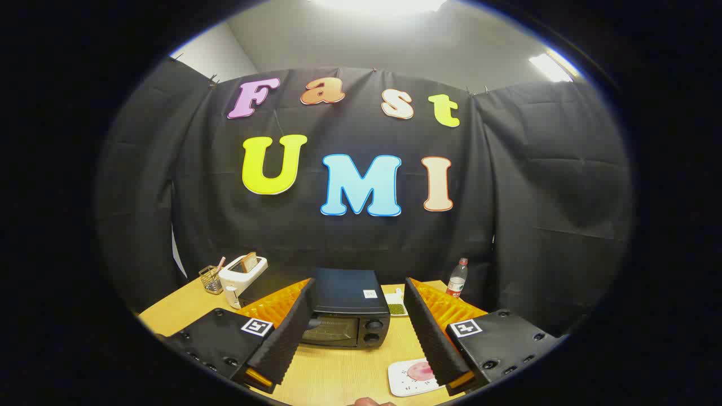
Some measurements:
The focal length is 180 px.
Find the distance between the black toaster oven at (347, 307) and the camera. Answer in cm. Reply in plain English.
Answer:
32.2 centimetres, roughly.
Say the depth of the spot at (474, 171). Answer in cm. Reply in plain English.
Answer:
Around 79.2 centimetres.
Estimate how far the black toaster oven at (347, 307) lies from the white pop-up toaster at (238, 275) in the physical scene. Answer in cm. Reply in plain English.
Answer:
Looks like 34.8 centimetres.
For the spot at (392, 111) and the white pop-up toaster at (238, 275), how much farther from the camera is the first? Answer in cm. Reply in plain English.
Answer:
Estimated 39.3 centimetres.
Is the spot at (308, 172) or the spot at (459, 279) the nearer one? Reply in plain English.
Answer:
The spot at (459, 279) is nearer.
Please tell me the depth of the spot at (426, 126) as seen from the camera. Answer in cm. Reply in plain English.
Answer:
I'd estimate 82.4 centimetres.
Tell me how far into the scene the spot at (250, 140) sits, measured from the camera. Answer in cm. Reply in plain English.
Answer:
Roughly 68.7 centimetres from the viewpoint.
